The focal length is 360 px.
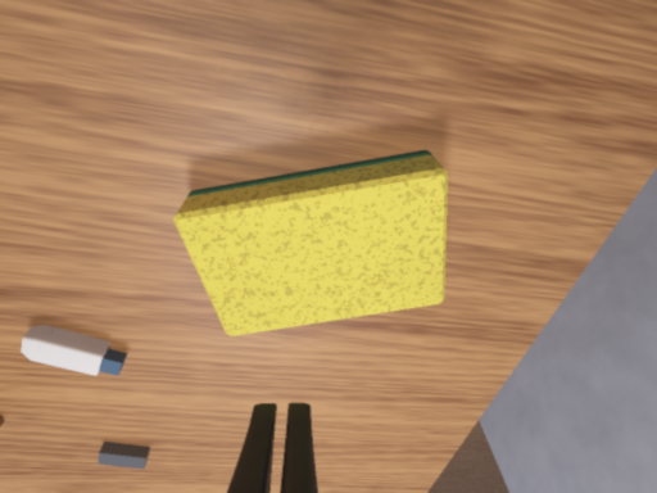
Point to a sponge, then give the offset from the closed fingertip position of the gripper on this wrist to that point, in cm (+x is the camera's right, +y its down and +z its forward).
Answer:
(321, 242), offset (1.1, -5.0, 4.9)

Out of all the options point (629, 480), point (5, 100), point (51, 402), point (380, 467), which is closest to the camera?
point (5, 100)

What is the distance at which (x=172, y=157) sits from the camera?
15.8 centimetres

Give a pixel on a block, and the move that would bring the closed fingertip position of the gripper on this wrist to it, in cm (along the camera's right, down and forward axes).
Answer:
(123, 455), offset (-14.4, 11.3, 16.8)

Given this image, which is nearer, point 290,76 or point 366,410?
point 290,76

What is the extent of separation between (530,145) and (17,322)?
11.42 inches

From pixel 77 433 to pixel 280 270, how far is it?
0.781 feet

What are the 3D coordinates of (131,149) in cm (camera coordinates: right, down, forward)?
(-8.5, -4.2, 15.5)

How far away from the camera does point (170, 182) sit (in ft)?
0.540

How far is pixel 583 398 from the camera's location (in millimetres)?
449

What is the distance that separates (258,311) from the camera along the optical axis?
17.7 centimetres

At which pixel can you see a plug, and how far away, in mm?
[72, 351], 204 mm

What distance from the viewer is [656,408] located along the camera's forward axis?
365 mm

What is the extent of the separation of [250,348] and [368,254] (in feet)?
0.374

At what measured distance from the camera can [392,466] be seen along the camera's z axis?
1.073 feet

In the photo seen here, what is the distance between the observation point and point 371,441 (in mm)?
300

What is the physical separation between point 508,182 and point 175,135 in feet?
0.511

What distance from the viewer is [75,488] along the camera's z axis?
1.042ft

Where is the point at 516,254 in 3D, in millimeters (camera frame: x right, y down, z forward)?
(105, 5, 199)
